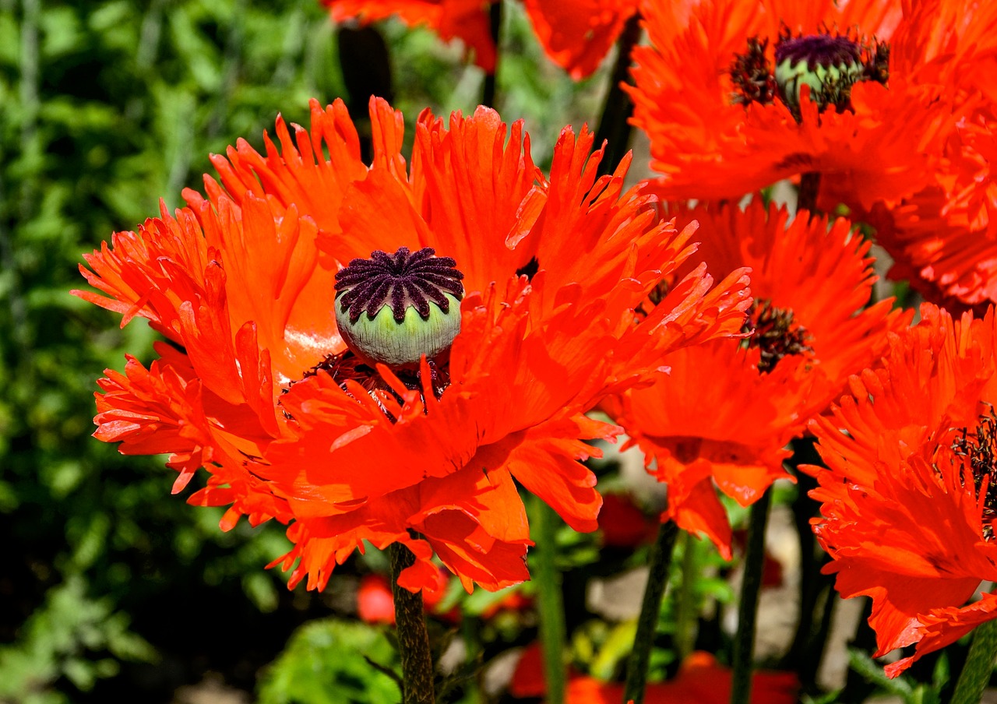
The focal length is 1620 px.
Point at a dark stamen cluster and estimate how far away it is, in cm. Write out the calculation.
Position in the image: (373, 379)
Edge pixels: (293, 381), (449, 383)
Size in pixels = sqrt((449 - 293)^2 + (383 - 381)^2) = 156 px
Physical size: about 3.3 cm
Depth = focal length * physical size / size in pixels = 1620 * 3.3 / 156 = 34.3 cm
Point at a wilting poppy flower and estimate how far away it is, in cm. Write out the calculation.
Position in the image: (397, 298)
Edge pixels: (107, 373), (746, 293)
Size in pixels = sqrt((746 - 107)^2 + (373 - 293)^2) = 644 px
Physical size: about 12.0 cm
Depth = focal length * physical size / size in pixels = 1620 * 12.0 / 644 = 30.2 cm
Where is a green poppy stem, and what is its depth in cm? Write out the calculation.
Position in the image: (617, 100)
Edge pixels: (607, 173), (635, 13)
Size in pixels = sqrt((635 - 607)^2 + (173 - 13)^2) = 162 px
Physical size: about 4.2 cm
Depth = focal length * physical size / size in pixels = 1620 * 4.2 / 162 = 42.0 cm
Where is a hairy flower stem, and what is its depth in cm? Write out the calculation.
Position in the image: (649, 612)
Edge pixels: (629, 700), (669, 521)
Size in pixels = sqrt((669 - 629)^2 + (700 - 521)^2) = 183 px
Physical size: about 4.1 cm
Depth = focal length * physical size / size in pixels = 1620 * 4.1 / 183 = 36.3 cm
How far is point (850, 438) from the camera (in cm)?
31.4
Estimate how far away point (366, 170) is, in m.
0.343
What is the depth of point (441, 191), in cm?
33.2
